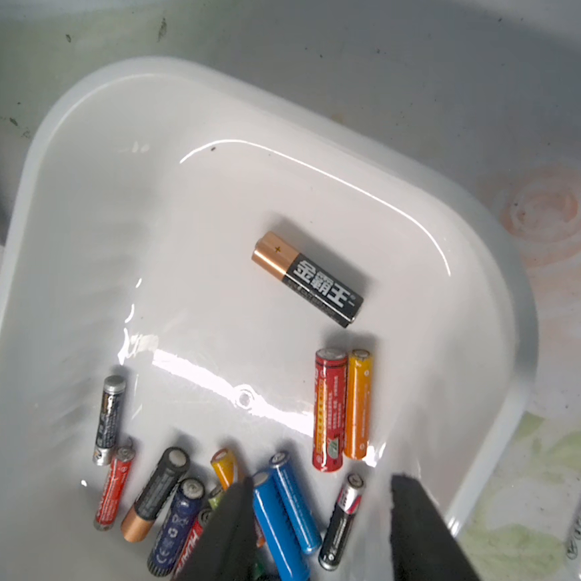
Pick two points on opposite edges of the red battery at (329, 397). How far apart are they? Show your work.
Real size ~ 5.1 cm
Opposite edges: (326, 471), (332, 348)
Apparent size = sqrt((332 - 326)**2 + (471 - 348)**2) = 123 px
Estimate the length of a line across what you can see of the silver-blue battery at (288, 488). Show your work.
Real size ~ 4.7 cm
Opposite edges: (275, 454), (314, 553)
Apparent size = sqrt((314 - 275)**2 + (553 - 454)**2) = 106 px
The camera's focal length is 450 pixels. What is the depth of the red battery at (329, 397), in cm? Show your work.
Distance = focal length * real size / apparent size = 450 * 5.1 / 123 = 18.7 cm
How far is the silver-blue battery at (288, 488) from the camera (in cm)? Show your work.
Distance = focal length * real size / apparent size = 450 * 4.7 / 106 = 20.0 cm
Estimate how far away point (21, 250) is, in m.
0.148
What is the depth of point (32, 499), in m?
0.214
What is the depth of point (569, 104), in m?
0.169
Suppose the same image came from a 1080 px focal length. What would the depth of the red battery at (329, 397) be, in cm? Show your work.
Distance = focal length * real size / apparent size = 1080 * 5.1 / 123 = 44.8 cm
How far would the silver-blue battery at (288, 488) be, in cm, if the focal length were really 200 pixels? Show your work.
Distance = focal length * real size / apparent size = 200 * 4.7 / 106 = 8.9 cm
